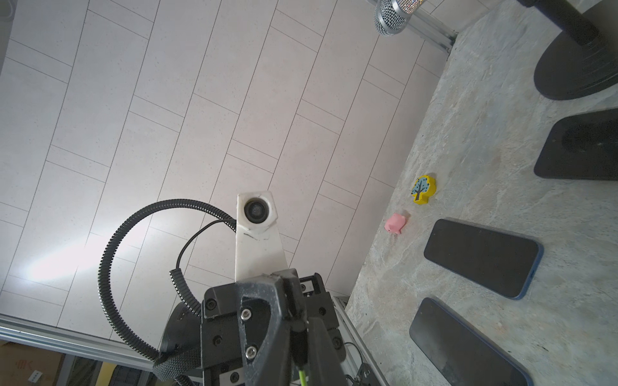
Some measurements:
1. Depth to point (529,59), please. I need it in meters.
About 0.34 m from the camera.
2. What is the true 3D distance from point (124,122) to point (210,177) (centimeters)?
roughly 23 cm
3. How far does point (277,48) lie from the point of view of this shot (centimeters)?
Point (277,48) sits about 54 cm away.
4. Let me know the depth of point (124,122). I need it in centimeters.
51 cm from the camera.
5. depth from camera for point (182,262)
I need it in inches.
About 23 in.
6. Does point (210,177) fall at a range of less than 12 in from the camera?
no
